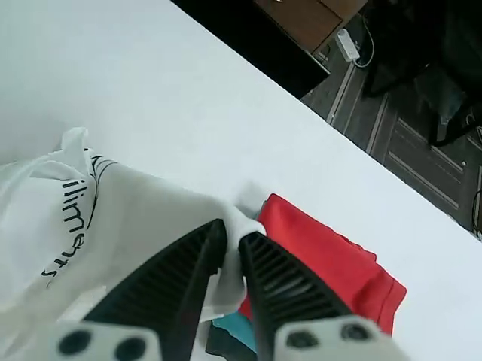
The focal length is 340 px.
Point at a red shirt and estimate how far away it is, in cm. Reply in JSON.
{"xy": [324, 255], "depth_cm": 35.3}
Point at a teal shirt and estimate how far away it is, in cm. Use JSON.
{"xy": [230, 324], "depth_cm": 30.3}
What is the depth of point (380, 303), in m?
0.351
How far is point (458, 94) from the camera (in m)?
2.091
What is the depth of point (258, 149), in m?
0.428
